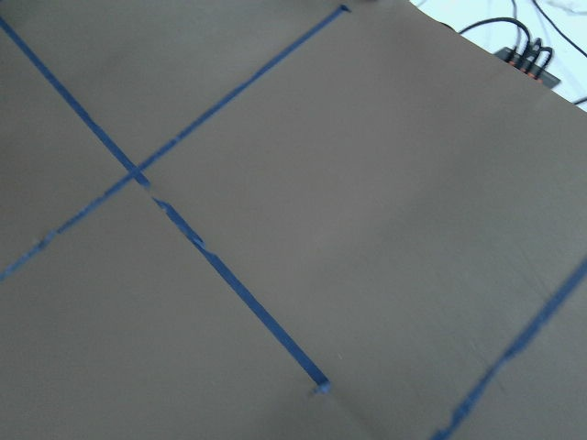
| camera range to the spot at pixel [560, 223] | 417 millimeters |
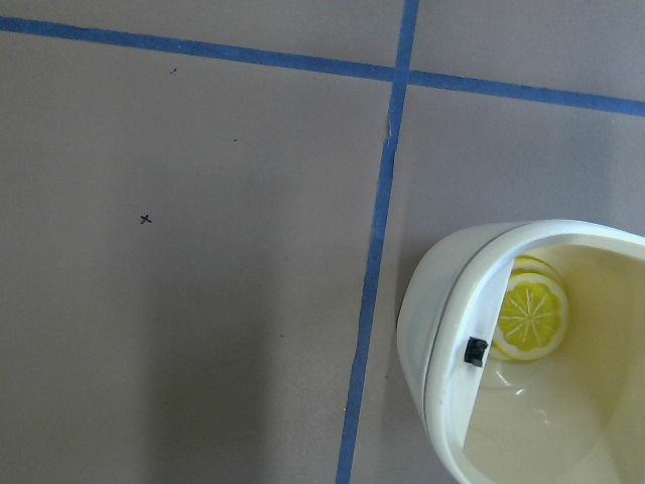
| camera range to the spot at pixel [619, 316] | 283 millimeters |
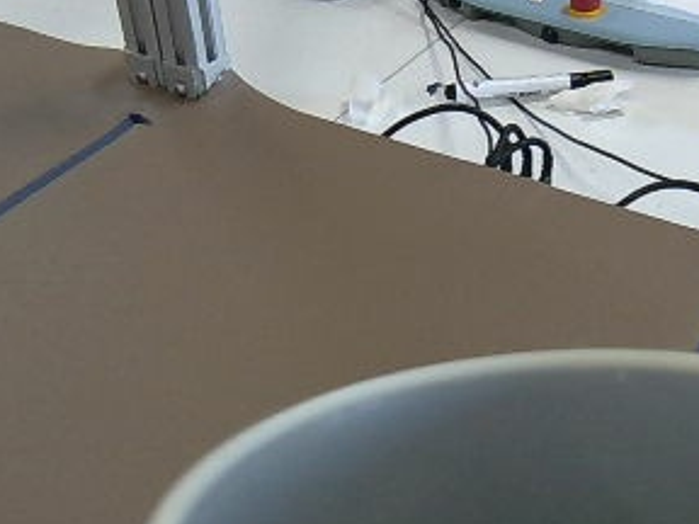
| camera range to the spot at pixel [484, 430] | 139 millimeters |
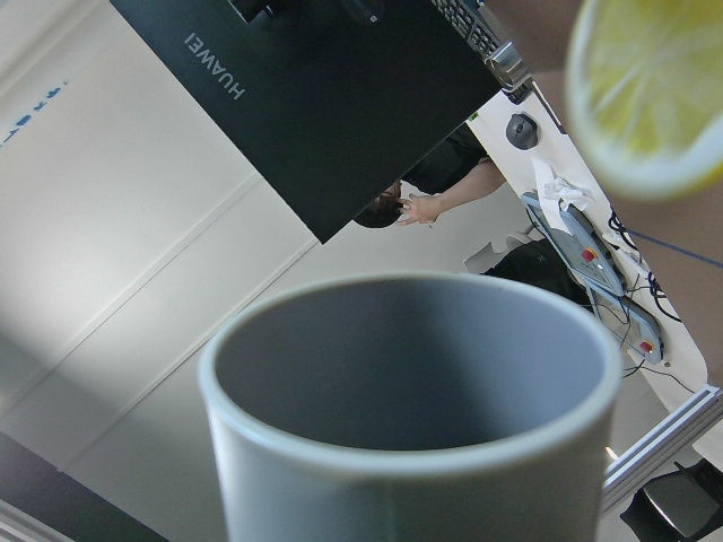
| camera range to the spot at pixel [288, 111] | 693 millimeters |
